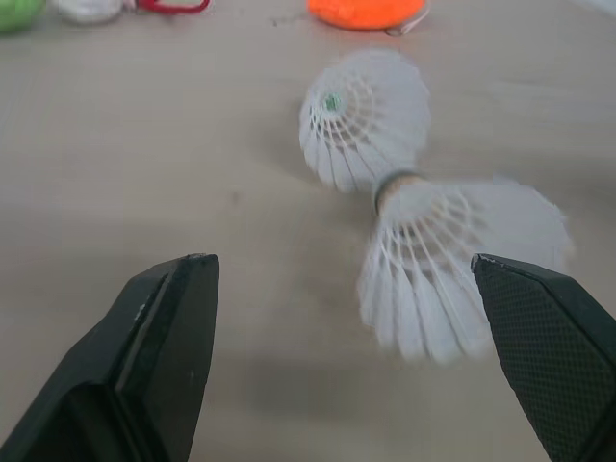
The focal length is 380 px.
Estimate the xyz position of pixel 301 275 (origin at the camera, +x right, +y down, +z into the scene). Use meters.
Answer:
(-0.003, 0.018, 0.158)

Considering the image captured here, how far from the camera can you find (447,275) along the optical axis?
14.6 centimetres

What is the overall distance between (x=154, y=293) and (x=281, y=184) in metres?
0.15

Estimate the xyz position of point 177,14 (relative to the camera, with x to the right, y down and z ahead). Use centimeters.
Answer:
(-14.1, -23.1, 40.1)

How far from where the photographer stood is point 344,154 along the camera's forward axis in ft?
0.68

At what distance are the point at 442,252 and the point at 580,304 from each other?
0.08 meters

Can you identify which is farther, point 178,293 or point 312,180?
point 312,180

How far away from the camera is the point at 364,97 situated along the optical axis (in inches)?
8.27

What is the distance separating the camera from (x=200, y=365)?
8.1cm

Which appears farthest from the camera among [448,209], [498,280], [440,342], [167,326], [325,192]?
[325,192]

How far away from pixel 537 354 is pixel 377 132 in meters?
0.15

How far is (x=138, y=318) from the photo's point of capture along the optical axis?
6.4cm

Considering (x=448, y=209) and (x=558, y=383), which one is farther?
(x=448, y=209)

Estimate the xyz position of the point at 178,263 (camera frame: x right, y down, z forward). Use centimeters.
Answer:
(-2.8, 0.7, 8.1)

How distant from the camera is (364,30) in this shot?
0.41 metres

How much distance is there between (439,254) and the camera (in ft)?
0.50

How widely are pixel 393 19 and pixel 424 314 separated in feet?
1.08

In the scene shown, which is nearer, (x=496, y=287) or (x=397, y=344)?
(x=496, y=287)

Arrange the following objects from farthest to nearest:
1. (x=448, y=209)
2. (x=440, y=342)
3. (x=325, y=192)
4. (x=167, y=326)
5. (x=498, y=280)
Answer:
(x=325, y=192), (x=448, y=209), (x=440, y=342), (x=498, y=280), (x=167, y=326)

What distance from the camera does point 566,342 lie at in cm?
6.6

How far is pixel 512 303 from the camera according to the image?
8.4cm

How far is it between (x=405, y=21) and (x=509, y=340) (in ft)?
1.22

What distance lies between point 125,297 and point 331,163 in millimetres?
153
